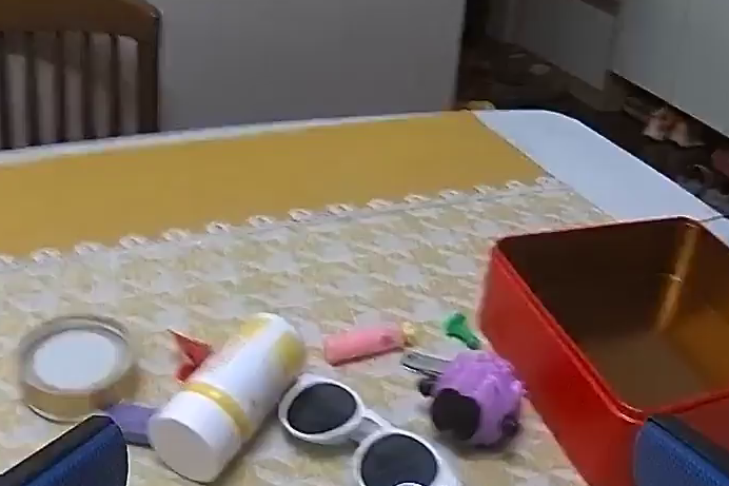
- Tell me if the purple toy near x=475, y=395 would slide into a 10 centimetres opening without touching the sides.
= Yes
